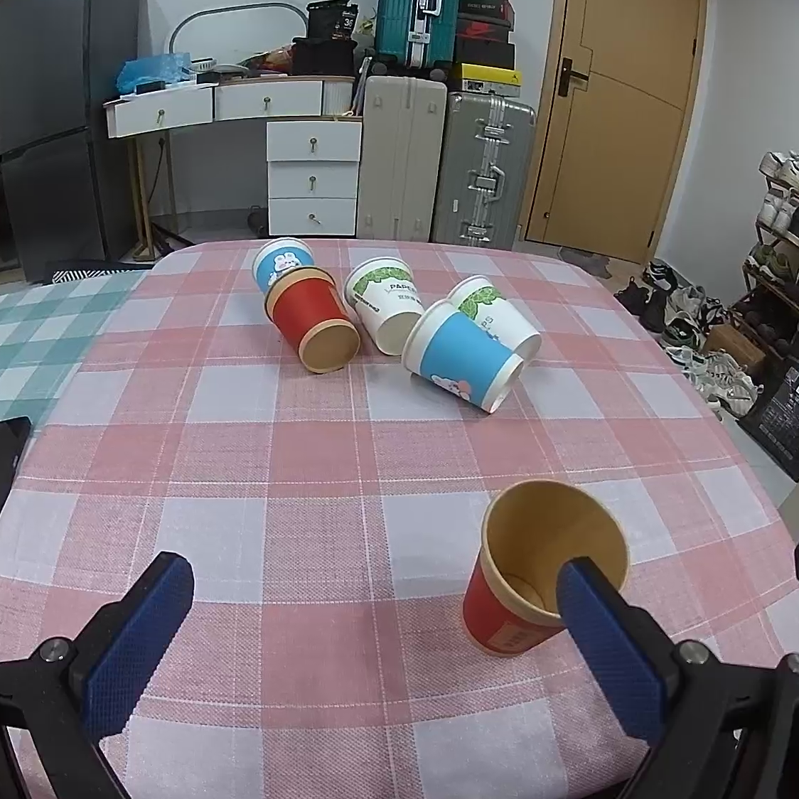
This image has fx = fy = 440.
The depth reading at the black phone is 39.4 centimeters.
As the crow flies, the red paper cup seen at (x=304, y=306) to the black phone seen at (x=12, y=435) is 39.4 centimeters.
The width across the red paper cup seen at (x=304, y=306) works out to 5.6 centimeters.
